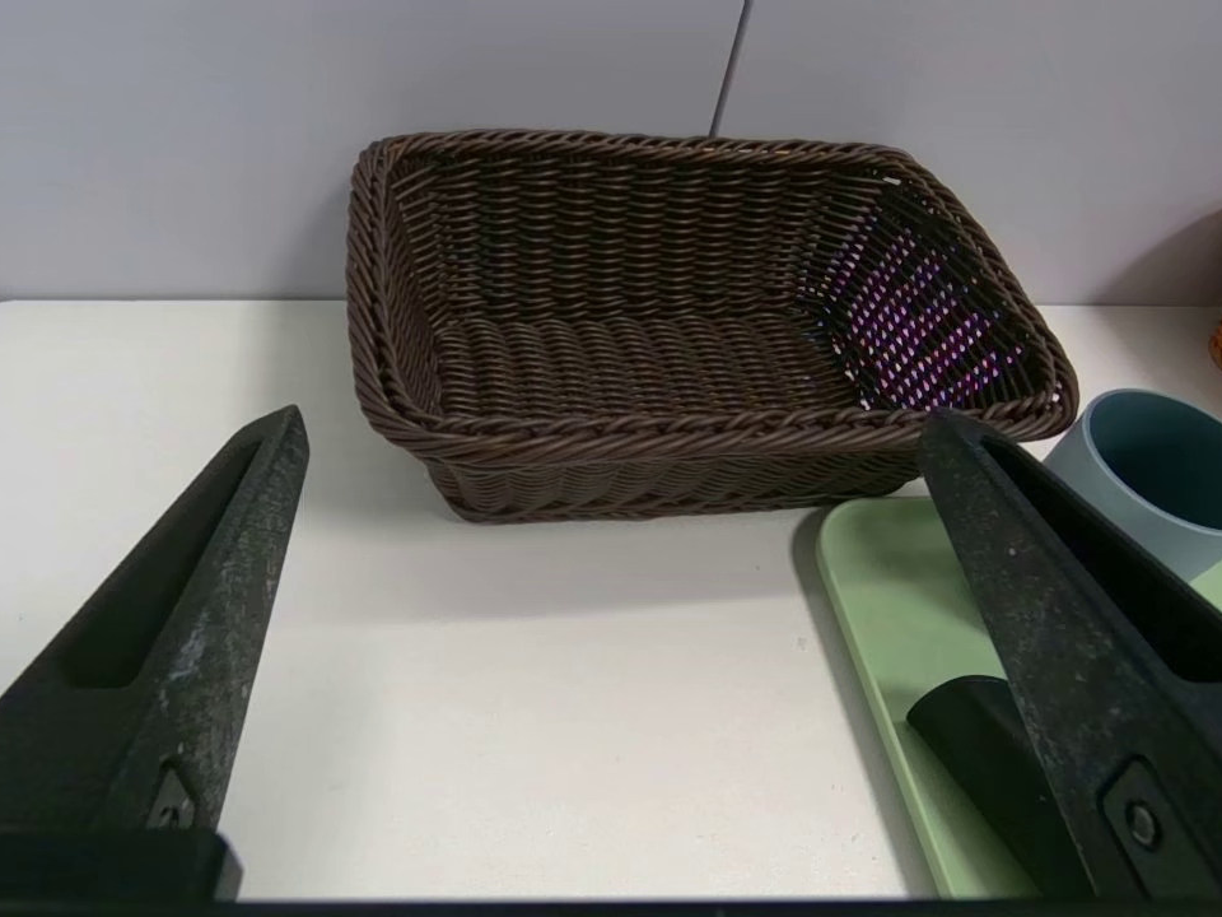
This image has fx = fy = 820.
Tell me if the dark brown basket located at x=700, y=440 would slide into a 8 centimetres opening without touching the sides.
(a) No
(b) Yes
a
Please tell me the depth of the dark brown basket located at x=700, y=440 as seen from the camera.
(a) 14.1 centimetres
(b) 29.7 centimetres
b
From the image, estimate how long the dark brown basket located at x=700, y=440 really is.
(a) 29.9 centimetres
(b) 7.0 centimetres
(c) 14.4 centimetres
a
